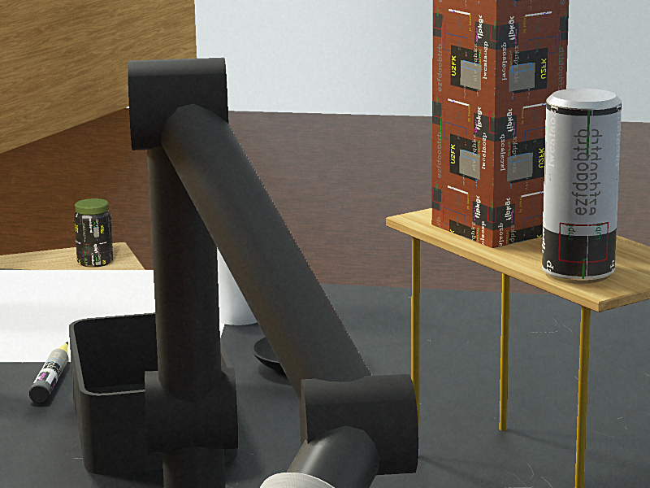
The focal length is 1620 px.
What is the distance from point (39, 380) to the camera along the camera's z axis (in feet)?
4.967

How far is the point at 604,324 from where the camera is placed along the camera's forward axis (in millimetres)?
1687

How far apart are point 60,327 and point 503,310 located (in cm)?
52.8

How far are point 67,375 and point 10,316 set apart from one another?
190 millimetres

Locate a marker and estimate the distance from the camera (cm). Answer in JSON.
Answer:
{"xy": [49, 374], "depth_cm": 153.0}

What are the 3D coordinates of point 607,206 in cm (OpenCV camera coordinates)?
(20.1, -2.7, 115.5)

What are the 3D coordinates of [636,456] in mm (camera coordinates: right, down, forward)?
(265, 181, 1379)

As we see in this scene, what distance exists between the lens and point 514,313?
1.724 meters

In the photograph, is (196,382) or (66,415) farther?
(66,415)

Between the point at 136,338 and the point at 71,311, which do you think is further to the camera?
the point at 71,311

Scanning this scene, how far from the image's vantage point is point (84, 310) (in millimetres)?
1753

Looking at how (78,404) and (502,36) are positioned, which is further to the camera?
(78,404)

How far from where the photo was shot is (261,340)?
5.263ft

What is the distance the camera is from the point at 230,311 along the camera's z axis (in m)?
1.696

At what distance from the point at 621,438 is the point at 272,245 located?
510mm

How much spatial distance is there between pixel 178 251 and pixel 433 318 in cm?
62.0

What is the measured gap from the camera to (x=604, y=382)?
5.043 ft

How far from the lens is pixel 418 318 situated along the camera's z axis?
134.8 cm
